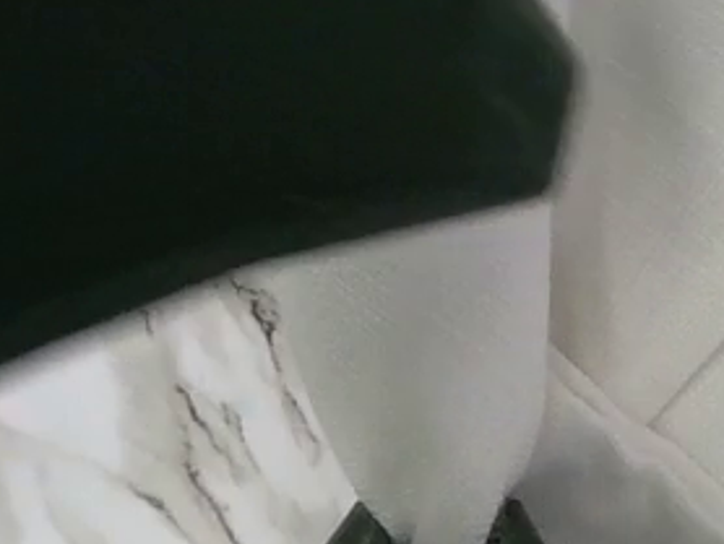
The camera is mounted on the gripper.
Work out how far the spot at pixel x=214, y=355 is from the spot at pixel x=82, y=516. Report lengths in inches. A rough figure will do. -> 2 in
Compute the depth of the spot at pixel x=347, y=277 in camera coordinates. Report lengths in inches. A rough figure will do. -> 6 in
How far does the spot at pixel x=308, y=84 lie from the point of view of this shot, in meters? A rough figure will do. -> 0.07 m
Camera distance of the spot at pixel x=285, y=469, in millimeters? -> 170 mm
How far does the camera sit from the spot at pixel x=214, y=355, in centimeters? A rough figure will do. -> 18 cm
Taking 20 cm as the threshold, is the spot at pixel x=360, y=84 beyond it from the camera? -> no
